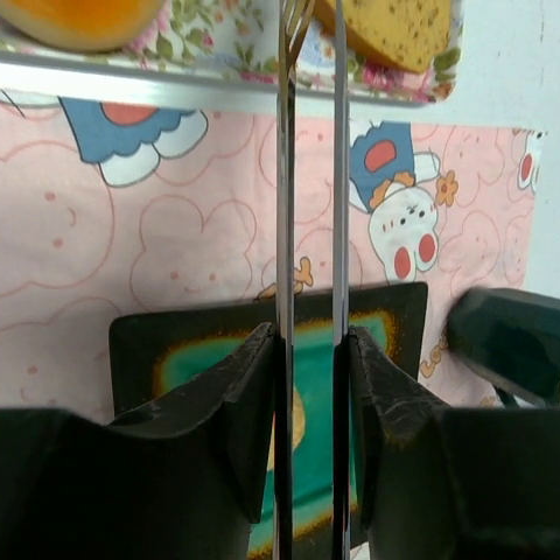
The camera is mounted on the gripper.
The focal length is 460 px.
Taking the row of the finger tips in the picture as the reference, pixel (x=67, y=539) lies below it.
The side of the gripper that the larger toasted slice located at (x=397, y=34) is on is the right.
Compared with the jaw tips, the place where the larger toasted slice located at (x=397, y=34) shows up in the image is higher.
